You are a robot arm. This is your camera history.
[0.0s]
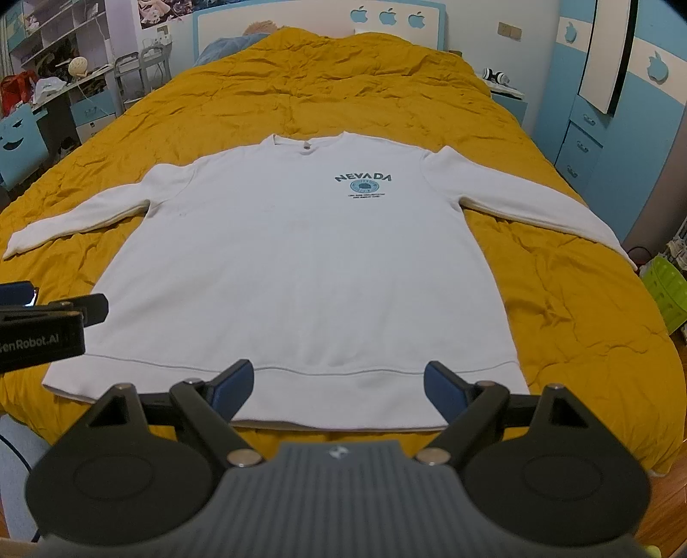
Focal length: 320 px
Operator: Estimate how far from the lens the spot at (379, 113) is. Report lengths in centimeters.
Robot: It's 78.5 centimeters away.
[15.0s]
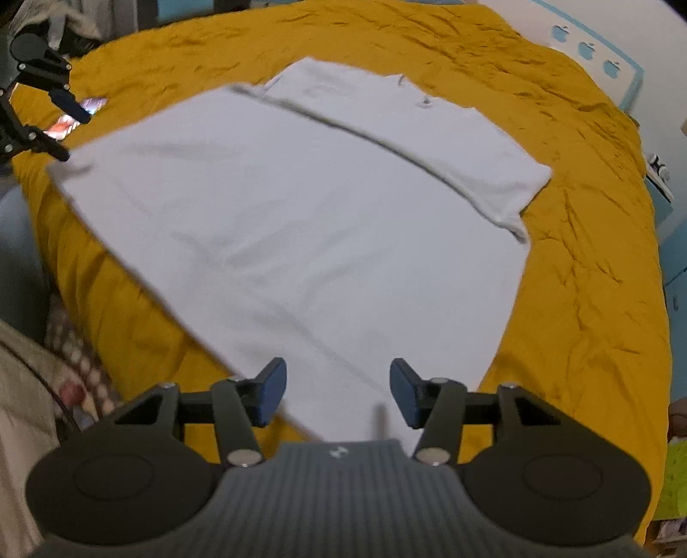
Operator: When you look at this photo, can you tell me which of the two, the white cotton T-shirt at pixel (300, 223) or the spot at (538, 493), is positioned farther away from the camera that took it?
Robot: The white cotton T-shirt at pixel (300, 223) is further away.
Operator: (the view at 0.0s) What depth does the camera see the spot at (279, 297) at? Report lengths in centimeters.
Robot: About 33.4 centimeters.
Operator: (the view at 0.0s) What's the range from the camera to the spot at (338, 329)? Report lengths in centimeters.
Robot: About 30.4 centimeters.
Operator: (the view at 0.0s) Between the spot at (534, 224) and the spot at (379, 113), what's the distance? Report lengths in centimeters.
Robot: They're about 54.6 centimeters apart.
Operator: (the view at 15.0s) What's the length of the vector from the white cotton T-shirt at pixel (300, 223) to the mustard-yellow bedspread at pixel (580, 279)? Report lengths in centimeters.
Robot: Approximately 34.5 centimeters.
